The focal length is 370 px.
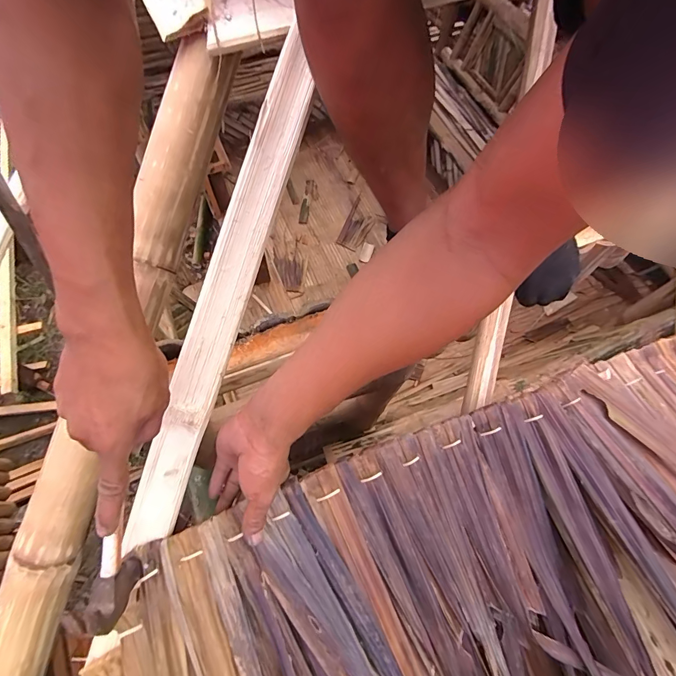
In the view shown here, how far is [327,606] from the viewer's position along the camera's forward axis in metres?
0.379

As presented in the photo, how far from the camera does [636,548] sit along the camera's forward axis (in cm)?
39.3

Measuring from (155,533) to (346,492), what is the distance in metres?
0.199

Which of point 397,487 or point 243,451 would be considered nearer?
point 243,451

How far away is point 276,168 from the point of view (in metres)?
0.370

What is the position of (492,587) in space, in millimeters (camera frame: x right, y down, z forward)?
(168, 271, 414)

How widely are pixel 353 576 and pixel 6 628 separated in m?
0.374

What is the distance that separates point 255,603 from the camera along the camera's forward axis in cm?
37.9

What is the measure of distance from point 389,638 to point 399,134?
49.1 centimetres

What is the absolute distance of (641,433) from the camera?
441mm

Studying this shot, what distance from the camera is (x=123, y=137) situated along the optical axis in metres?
0.240

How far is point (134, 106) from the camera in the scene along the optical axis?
0.242m

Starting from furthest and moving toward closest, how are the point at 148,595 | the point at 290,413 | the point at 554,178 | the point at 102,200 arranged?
the point at 148,595 > the point at 290,413 > the point at 102,200 > the point at 554,178

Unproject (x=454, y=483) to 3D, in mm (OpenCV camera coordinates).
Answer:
(128, 159, 414)

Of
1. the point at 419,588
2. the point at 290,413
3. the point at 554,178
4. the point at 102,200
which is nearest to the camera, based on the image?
the point at 554,178

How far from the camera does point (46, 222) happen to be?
0.737ft

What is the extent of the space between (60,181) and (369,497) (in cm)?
38.0

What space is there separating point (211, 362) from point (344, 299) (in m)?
0.174

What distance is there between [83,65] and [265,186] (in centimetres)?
18.2

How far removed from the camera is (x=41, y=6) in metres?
0.180

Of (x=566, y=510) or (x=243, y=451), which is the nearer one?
(x=243, y=451)

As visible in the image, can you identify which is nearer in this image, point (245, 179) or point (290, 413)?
point (290, 413)

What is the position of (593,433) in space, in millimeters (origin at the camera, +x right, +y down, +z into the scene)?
(283, 106, 419)
